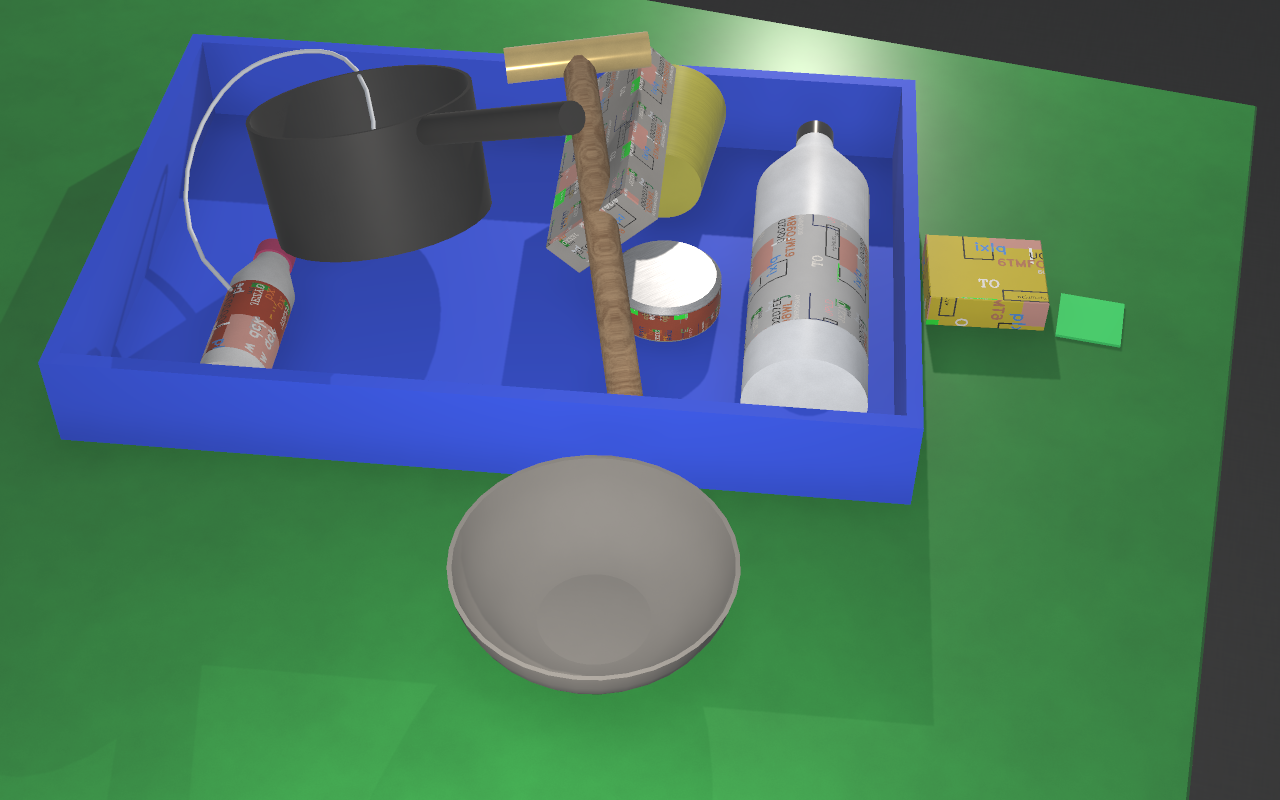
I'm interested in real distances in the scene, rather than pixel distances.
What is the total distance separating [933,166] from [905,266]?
0.236 metres

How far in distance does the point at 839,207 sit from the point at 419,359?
33.1 centimetres

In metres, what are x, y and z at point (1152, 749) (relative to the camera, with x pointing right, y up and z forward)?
(0.315, -0.215, 1.135)

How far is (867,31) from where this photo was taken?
126.27 inches

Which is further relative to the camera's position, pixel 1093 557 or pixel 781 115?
pixel 781 115

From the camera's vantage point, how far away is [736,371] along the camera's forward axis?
1364 millimetres

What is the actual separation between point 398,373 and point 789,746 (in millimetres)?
421

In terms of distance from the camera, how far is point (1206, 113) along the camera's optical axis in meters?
1.606

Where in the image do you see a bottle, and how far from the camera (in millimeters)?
(809, 281), 1303 millimeters

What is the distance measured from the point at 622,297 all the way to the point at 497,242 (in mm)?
180

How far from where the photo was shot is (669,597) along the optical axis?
1.206 m

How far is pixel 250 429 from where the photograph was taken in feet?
4.214

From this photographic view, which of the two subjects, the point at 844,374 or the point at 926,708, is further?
the point at 844,374

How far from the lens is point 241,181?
1.516 metres

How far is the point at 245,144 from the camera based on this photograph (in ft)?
5.092

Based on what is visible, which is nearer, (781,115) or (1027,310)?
(1027,310)

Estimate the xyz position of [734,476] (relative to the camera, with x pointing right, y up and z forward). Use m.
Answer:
(0.065, -0.053, 1.273)

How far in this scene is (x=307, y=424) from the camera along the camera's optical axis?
127.5cm
